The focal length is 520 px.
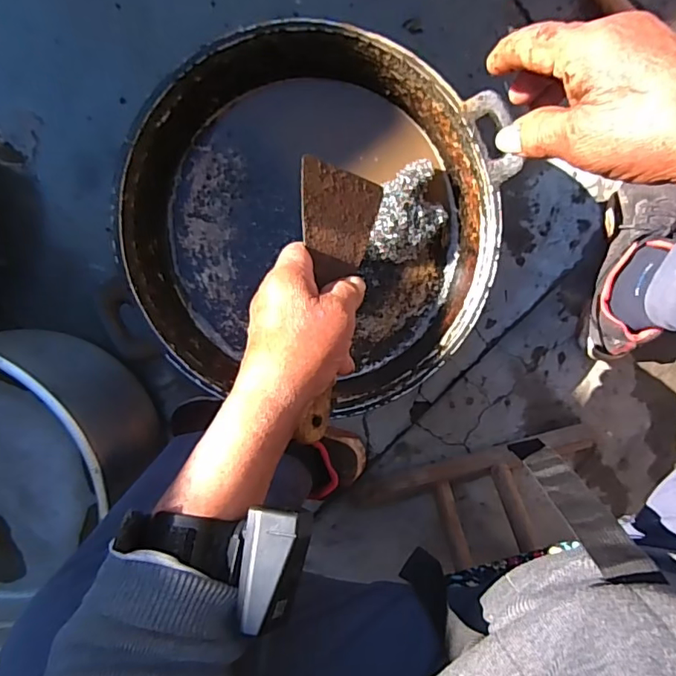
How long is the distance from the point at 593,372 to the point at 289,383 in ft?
1.855

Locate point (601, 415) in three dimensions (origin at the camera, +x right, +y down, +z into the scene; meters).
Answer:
(0.386, 0.115, 0.720)

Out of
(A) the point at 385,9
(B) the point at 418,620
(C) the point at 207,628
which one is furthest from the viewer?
(A) the point at 385,9

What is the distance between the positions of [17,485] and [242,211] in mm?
448

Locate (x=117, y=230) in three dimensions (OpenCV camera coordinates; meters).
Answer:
(-0.218, -0.105, 0.545)

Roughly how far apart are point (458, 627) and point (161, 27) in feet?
2.565

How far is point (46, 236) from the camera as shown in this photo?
784mm

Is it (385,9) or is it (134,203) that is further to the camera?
(385,9)

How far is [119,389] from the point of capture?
28.56 inches

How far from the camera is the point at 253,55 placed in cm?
55.0

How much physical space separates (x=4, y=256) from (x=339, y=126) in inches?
20.90

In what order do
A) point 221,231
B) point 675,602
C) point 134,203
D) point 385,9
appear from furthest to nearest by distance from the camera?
point 385,9, point 221,231, point 134,203, point 675,602

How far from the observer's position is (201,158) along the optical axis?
1.989ft

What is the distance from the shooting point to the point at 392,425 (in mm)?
759

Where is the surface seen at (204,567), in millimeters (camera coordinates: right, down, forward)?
(-72, 128, 284)

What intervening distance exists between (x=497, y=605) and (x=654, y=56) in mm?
337

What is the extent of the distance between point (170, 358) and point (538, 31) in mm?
432

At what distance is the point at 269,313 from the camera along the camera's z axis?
1.100 feet

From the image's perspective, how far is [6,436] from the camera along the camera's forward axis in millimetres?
660

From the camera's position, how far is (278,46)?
54.4 centimetres

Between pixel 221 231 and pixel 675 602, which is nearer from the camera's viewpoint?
pixel 675 602

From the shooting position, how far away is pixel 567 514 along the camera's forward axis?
368 millimetres

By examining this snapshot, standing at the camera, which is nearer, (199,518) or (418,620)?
(199,518)
